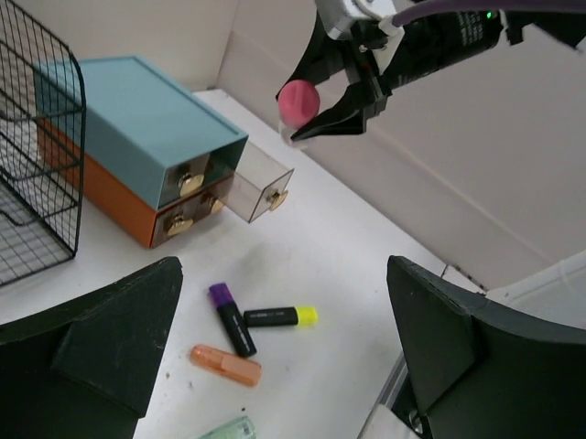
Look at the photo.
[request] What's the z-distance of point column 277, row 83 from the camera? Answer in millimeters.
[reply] 836 mm.
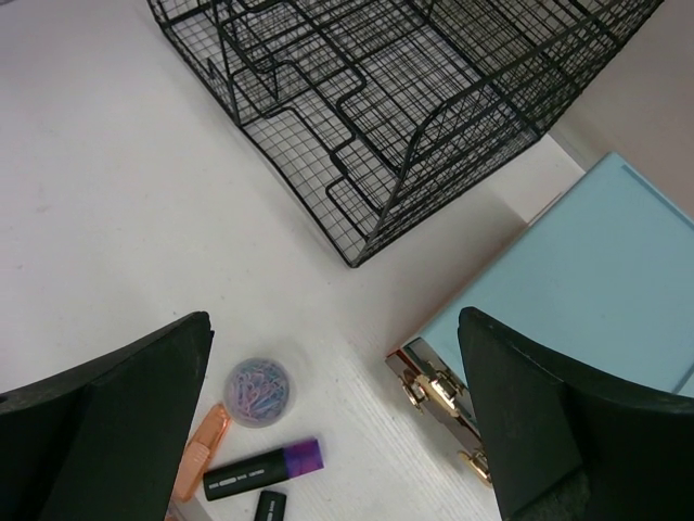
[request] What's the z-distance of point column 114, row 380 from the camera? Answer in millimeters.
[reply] 89 mm.
